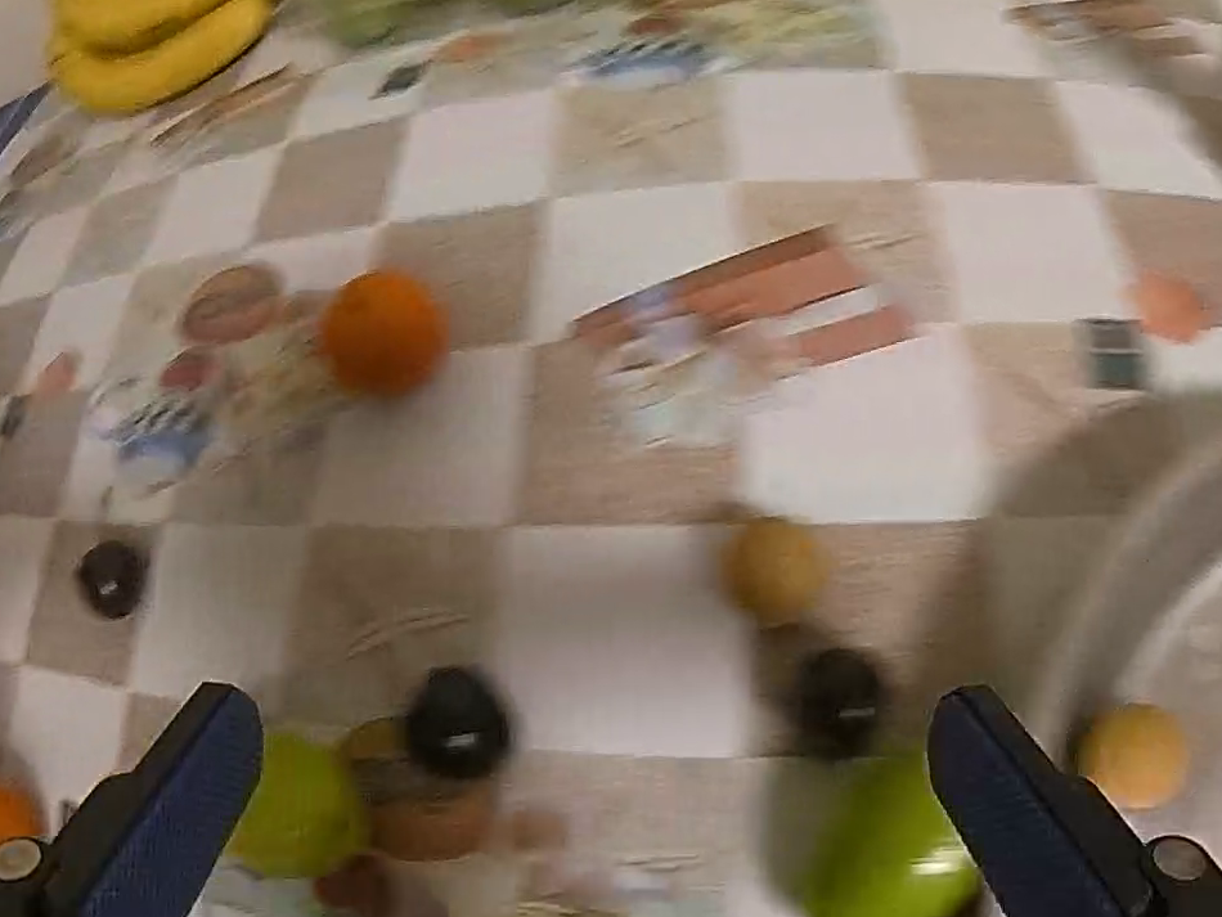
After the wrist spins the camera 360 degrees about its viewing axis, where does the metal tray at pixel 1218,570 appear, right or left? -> Right
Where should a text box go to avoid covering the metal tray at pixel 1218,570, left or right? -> Left
